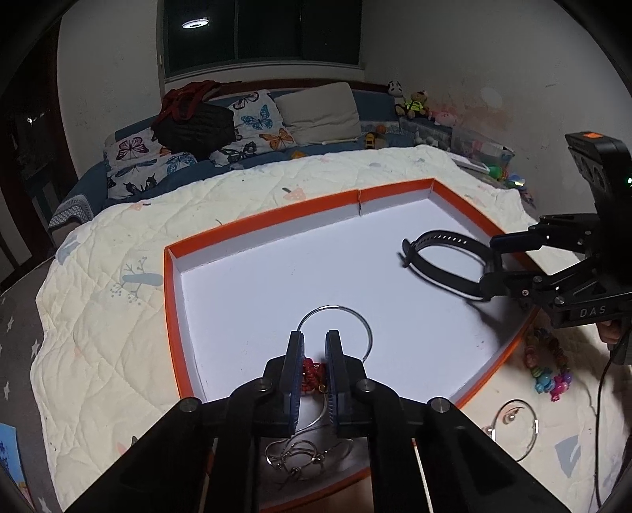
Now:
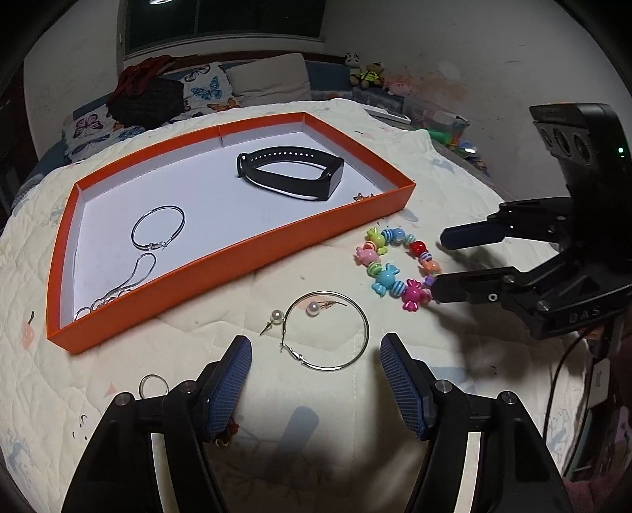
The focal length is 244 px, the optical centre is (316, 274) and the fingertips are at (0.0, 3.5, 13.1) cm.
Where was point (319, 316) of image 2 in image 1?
[512, 421]
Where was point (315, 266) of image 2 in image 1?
[502, 377]
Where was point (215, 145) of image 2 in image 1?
[352, 212]
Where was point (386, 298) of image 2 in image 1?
[542, 394]
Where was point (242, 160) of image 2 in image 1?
[410, 247]
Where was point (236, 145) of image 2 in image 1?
[373, 214]
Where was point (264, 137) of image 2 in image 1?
[397, 205]
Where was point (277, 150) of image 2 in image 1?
[434, 234]
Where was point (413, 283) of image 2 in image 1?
[557, 379]
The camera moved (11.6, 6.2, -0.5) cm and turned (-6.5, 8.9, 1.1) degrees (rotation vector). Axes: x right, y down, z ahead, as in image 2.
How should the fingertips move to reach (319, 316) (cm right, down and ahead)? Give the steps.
Same point in image 1: (512, 421)
Lens distortion: too large to triangulate
Depth: about 13.6 cm
Right of the camera = (x - centre x) * depth / focal length = (319 - 316) * 13.6 / 244 = 0.2 cm
Down from the camera = (y - centre y) * depth / focal length = (316 - 274) * 13.6 / 244 = 2.3 cm
Offset = (right, down, depth) - fingertips = (0.2, 2.3, 13.6) - (0.0, 3.5, 13.1) = (0.2, -1.2, 0.5) cm
If I closed now, would that point be between the fingertips? maybe
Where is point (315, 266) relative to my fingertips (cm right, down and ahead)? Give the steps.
Same point in image 1: (502, 377)
Lens distortion: too large to triangulate
Depth: about 15.8 cm
Right of the camera = (x - centre x) * depth / focal length = (315 - 316) * 15.8 / 244 = -0.1 cm
Down from the camera = (y - centre y) * depth / focal length = (266 - 274) * 15.8 / 244 = -0.5 cm
Offset = (right, down, depth) - fingertips = (-0.1, -0.5, 15.8) - (0.0, 3.5, 13.1) = (-0.1, -4.0, 2.7) cm
If I closed now, would that point be between the fingertips? no
